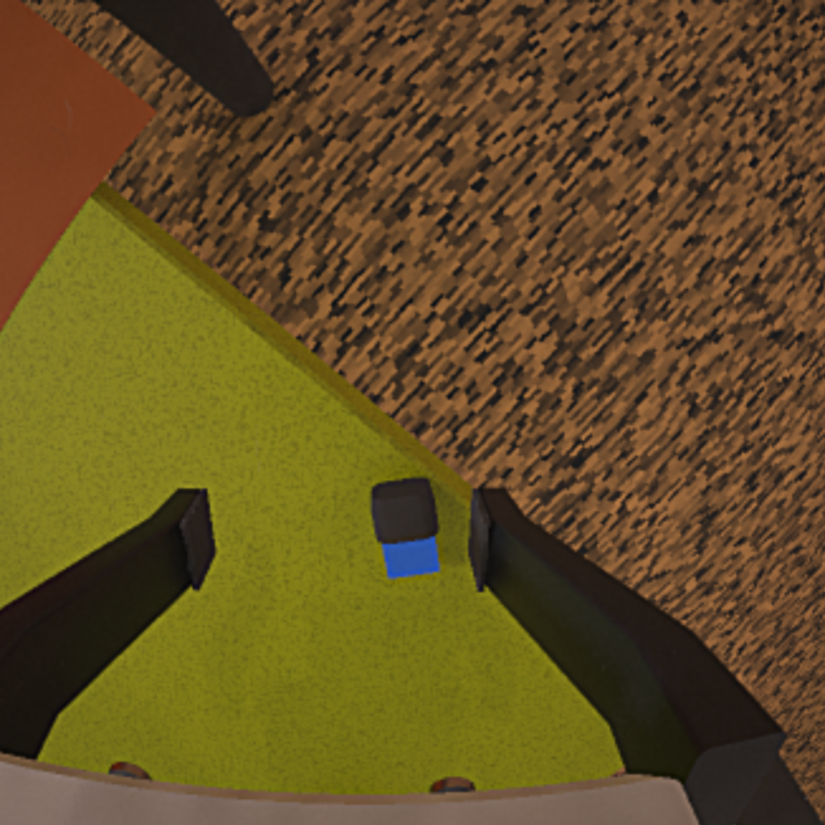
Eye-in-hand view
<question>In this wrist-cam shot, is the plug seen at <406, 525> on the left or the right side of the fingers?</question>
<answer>right</answer>
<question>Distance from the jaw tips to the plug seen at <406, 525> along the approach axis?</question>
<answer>about 5.4 centimetres</answer>
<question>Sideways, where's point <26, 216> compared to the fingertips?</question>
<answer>left 12.2 centimetres</answer>
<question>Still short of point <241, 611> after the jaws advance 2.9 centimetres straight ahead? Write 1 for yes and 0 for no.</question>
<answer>1</answer>
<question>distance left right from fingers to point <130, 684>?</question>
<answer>left 11.0 centimetres</answer>
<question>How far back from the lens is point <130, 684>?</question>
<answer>about 25.4 centimetres</answer>
